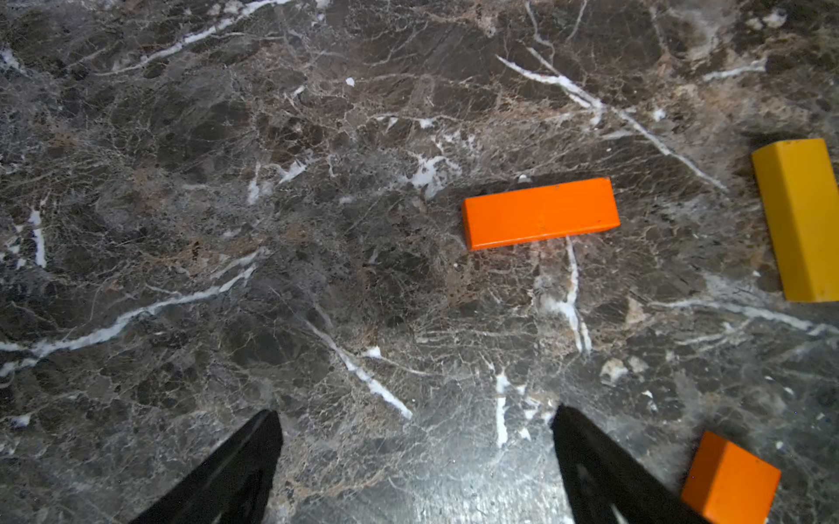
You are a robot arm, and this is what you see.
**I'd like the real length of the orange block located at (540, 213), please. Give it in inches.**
Around 4 inches, longest side.

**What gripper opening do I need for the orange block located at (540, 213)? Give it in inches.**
Roughly 1 inch.

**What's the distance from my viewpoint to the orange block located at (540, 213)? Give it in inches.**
Approximately 7 inches.

